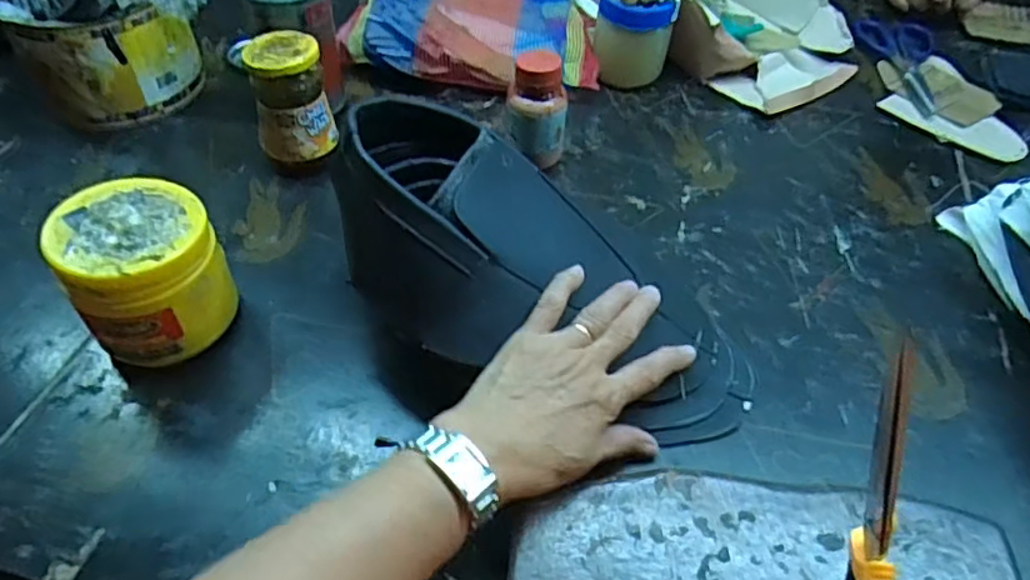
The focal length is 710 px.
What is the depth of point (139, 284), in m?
0.425
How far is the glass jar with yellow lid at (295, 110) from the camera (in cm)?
59.2
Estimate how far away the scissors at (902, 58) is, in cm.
75.1
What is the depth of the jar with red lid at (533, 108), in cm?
60.6
